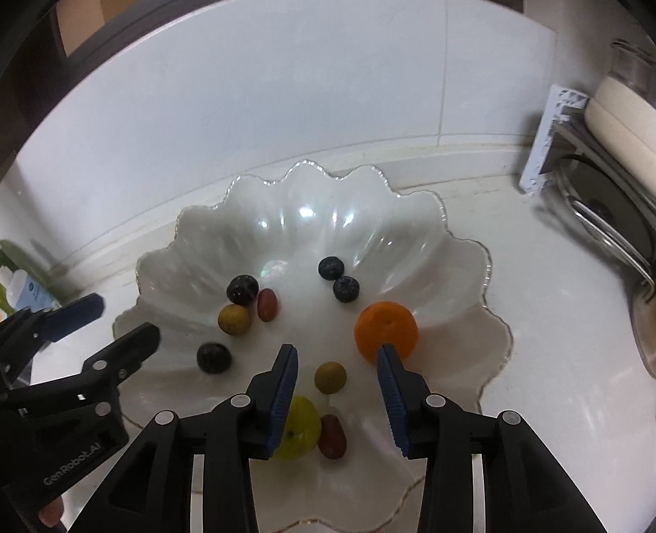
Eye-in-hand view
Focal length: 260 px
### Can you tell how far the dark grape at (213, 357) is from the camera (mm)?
around 183 millimeters

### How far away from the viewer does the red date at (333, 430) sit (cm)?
around 14.8 centimeters

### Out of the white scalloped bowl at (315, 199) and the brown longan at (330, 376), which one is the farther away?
the white scalloped bowl

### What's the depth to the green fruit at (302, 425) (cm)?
around 13.0 centimeters

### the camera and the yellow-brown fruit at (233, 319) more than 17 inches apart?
nope

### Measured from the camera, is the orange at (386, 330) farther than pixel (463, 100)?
nope

